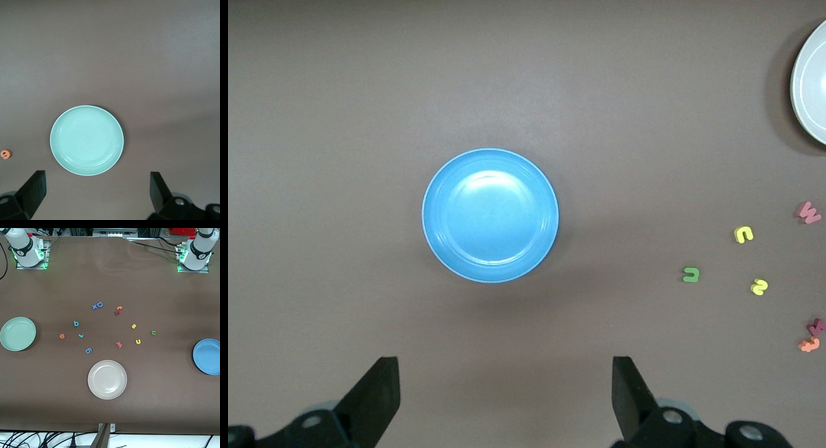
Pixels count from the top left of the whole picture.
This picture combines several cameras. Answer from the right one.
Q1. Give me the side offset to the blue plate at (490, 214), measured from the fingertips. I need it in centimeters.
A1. About 5.0 centimeters to the left, I think.

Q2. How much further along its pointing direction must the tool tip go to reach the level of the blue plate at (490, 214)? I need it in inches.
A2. It's 15.2 inches.

